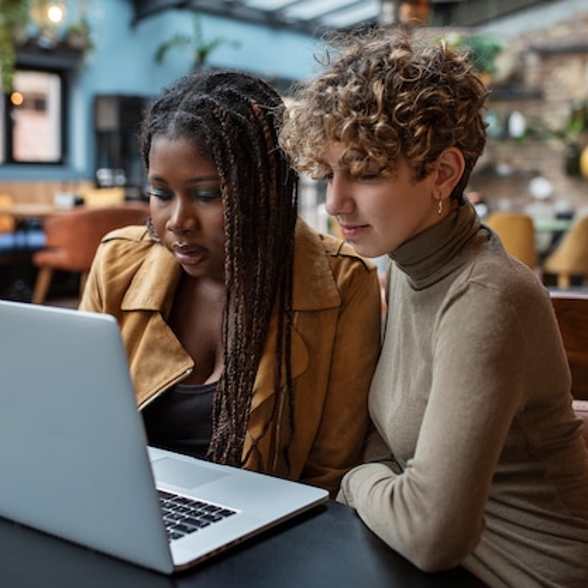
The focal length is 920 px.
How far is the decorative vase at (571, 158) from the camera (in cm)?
970.3
